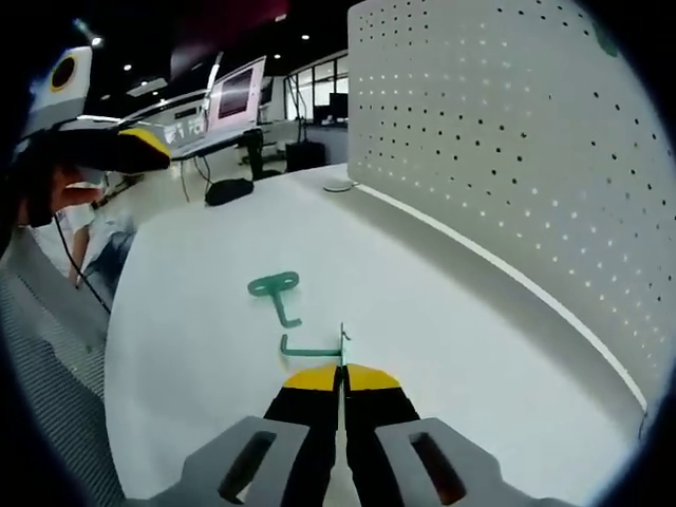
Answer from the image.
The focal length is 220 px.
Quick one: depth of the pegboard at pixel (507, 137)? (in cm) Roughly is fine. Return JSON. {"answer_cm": 15}
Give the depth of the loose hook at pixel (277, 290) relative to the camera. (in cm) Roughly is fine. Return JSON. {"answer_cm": 18}
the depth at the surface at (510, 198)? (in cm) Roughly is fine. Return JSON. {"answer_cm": 18}
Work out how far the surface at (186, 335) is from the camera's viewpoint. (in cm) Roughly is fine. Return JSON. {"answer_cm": 15}
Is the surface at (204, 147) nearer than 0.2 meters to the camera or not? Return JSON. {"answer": false}
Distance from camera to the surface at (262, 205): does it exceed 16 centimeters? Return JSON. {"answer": true}
